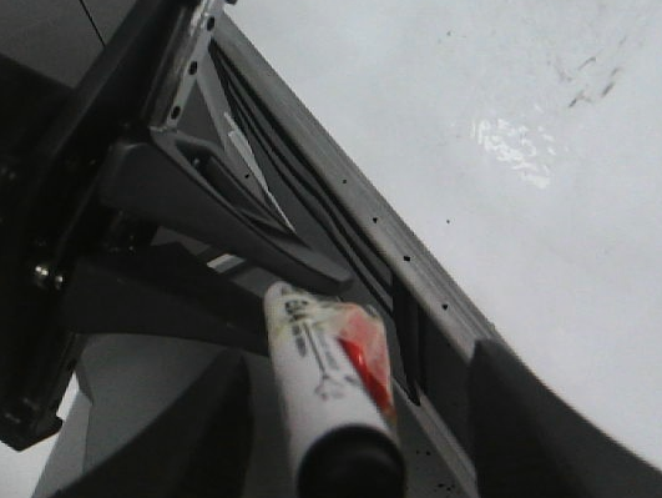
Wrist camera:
the dark metal bracket at pixel x=182, y=187 z distance from camera (cm): 16.8
the spot at x=65, y=358 z-depth (cm): 19.4
the spot at x=65, y=358 / the dark metal bracket at pixel x=182, y=187 distance (cm): 7.0
distance between the spot at x=146, y=234 and the spot at x=660, y=159 (cm): 17.9
